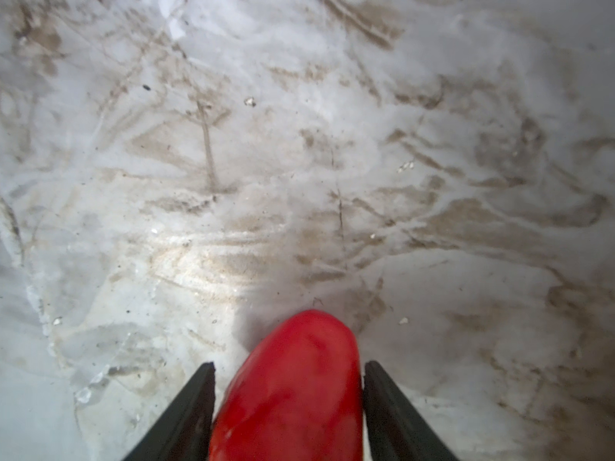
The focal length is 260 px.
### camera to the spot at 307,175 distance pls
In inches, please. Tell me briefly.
The distance from the camera to the spot at 307,175 is 4.0 in.

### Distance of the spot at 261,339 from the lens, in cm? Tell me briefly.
In this image, the depth of the spot at 261,339 is roughly 11.3 cm.

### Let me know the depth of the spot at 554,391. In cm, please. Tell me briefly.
The range from the camera to the spot at 554,391 is 11.7 cm.

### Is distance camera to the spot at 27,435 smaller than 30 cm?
Yep.

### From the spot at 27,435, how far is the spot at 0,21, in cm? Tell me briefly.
As the crow flies, the spot at 27,435 to the spot at 0,21 is 17.6 cm.

